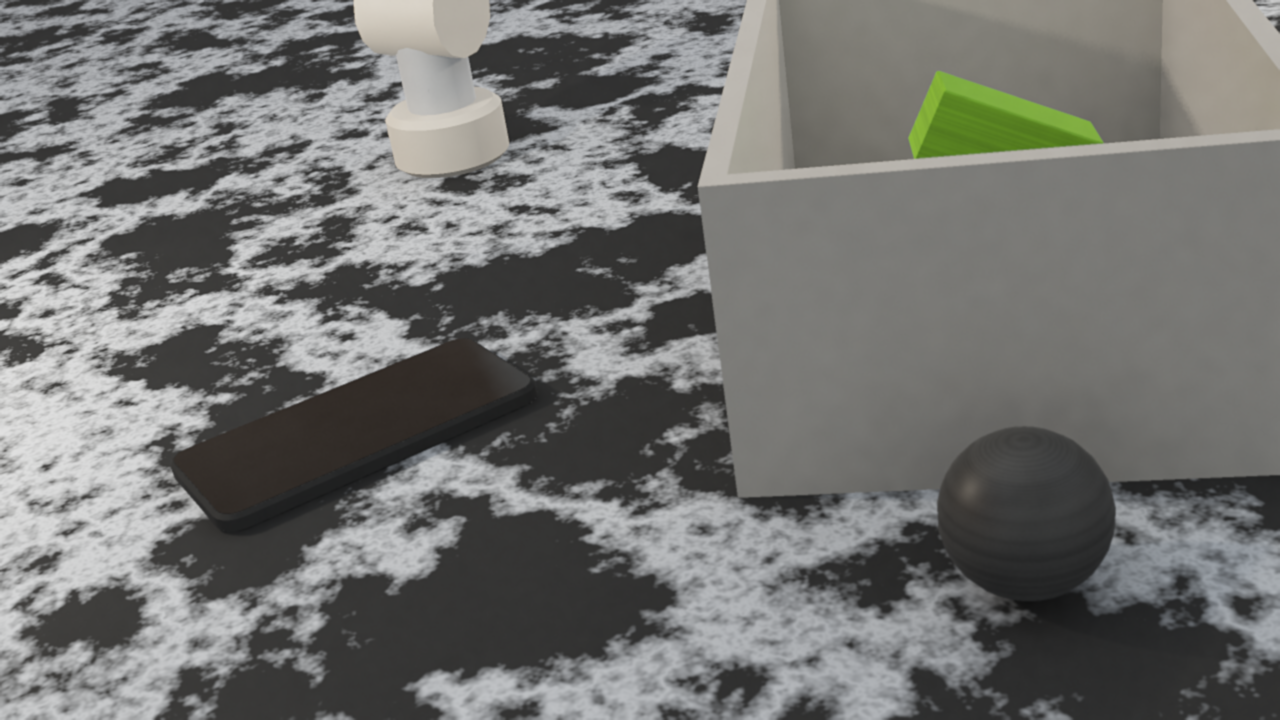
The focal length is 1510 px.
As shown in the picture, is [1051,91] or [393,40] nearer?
[1051,91]

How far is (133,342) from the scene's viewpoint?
73.6 centimetres

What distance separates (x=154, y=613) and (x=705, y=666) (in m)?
0.20

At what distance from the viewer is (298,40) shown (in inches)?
48.17

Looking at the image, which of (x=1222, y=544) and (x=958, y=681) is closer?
(x=958, y=681)

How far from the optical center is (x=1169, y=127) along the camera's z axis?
0.72 metres

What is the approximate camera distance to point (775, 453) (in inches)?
20.85

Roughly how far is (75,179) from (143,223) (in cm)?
12.5

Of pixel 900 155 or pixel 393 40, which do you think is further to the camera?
pixel 393 40

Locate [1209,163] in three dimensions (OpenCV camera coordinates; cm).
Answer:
(17.4, -6.0, 45.9)

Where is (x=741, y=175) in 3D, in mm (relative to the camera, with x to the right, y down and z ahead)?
(33, -60, 489)

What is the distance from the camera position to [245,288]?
777mm

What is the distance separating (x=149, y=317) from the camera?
0.76 m

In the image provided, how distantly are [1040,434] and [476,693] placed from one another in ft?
0.62

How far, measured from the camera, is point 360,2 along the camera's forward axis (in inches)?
33.79

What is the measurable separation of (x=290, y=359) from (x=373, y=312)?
0.05m

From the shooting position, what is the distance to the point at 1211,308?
482 millimetres

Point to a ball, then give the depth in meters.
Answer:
(1026,513), 0.436 meters
